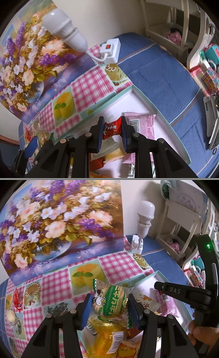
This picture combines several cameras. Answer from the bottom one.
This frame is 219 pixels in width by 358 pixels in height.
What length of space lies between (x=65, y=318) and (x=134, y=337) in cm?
18.2

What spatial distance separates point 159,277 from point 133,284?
10.1 cm

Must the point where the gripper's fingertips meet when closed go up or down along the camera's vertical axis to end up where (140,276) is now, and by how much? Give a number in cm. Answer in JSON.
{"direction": "up", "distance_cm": 2.6}

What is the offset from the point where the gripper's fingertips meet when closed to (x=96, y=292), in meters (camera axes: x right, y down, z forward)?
(-0.019, -0.008, -0.010)

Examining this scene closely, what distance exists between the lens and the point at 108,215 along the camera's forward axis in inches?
9.30

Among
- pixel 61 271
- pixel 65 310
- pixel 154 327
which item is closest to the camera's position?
pixel 154 327

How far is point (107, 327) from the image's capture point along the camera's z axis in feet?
0.438

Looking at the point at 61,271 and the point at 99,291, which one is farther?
the point at 61,271

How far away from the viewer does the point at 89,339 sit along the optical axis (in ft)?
0.508

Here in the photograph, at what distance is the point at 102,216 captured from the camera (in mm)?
231

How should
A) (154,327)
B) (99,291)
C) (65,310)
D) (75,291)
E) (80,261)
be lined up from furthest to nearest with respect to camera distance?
(80,261) → (75,291) → (65,310) → (99,291) → (154,327)

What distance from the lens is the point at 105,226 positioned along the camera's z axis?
0.840ft

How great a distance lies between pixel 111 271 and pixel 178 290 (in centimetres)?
21.8

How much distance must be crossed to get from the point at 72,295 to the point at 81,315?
176 millimetres

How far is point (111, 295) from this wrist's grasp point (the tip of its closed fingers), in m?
0.019

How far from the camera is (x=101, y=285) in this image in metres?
0.129

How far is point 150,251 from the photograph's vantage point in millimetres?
351

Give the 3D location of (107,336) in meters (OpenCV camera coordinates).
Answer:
(-0.002, 0.112, 0.121)

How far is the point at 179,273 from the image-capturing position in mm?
279

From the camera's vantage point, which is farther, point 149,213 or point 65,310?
point 65,310

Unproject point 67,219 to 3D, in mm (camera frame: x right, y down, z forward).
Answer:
(-130, -170, 197)

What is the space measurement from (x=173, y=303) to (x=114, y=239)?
289mm

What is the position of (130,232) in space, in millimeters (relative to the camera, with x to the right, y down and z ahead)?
(117, -232, 417)

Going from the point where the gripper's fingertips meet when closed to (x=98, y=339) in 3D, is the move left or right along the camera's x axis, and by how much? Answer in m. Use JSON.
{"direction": "left", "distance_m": 0.020}

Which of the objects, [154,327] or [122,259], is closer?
[154,327]

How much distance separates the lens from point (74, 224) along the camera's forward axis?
0.217m

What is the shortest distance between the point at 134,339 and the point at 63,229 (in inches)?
14.70
